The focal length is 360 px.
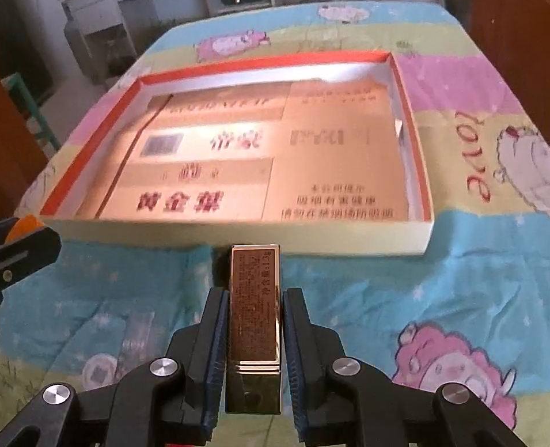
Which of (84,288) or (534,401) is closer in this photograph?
(534,401)

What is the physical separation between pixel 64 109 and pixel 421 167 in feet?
8.059

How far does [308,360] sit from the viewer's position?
8.0cm

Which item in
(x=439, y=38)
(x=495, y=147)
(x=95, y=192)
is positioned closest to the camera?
(x=495, y=147)

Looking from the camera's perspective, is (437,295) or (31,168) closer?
(437,295)

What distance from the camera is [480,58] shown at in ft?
1.200

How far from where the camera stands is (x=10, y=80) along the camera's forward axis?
1.157 meters

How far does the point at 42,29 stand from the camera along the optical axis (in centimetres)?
207.2

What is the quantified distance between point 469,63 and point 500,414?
0.389 m

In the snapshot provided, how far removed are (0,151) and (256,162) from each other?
0.941 feet

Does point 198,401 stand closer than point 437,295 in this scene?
Yes

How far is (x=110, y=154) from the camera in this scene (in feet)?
1.107

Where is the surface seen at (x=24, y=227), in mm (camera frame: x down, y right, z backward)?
(4, -133, -156)

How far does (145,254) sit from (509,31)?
2.996 ft

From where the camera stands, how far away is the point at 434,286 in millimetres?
195

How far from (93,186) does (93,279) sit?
11.1cm

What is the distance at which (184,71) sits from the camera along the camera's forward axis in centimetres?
37.7

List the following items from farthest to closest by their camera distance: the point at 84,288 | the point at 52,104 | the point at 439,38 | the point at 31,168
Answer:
the point at 52,104, the point at 439,38, the point at 31,168, the point at 84,288

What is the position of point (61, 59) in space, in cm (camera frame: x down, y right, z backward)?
(-131.6, -172.0, -227.3)

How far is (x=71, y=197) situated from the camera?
292 mm

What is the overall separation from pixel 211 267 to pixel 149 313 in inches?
2.05

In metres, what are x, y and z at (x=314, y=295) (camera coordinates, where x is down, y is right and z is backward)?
(0.043, 0.024, -0.208)

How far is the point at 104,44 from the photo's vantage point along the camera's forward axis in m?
1.768
